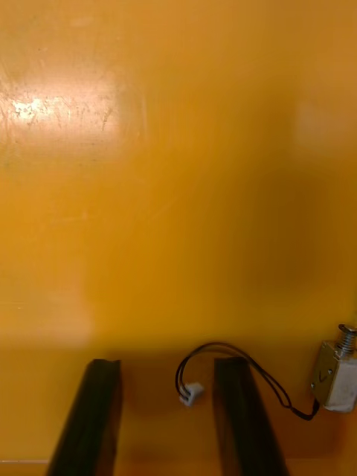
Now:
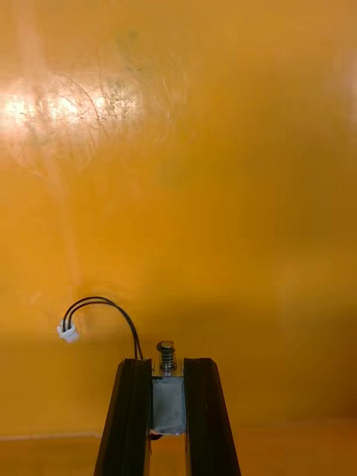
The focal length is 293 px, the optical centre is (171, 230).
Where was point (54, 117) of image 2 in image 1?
out of view
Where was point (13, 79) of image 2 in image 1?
out of view
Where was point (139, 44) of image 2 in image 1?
out of view
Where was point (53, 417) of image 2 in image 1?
out of view
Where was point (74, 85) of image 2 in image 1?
out of view
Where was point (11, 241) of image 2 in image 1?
out of view
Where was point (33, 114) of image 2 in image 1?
out of view
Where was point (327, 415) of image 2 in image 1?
[174, 456]
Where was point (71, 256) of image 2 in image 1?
out of view
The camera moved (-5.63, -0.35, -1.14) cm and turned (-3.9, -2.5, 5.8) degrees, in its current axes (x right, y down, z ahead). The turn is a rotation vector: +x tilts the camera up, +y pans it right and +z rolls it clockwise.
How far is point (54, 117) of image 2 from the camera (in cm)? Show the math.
Same point in image 1: out of view, so can't triangulate
Depth ≈ 9.2 cm
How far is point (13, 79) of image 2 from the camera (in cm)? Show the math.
Same point in image 1: out of view, so can't triangulate
Depth ≈ 8.9 cm
